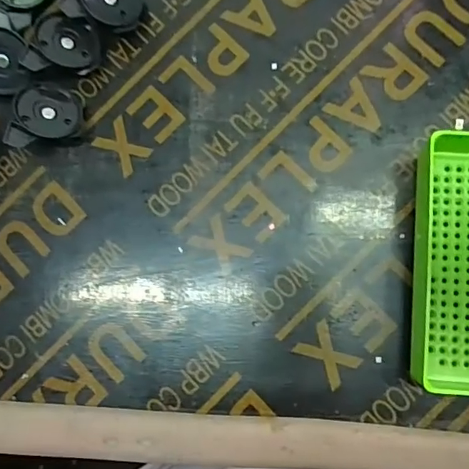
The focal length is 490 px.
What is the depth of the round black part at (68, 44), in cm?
33.2
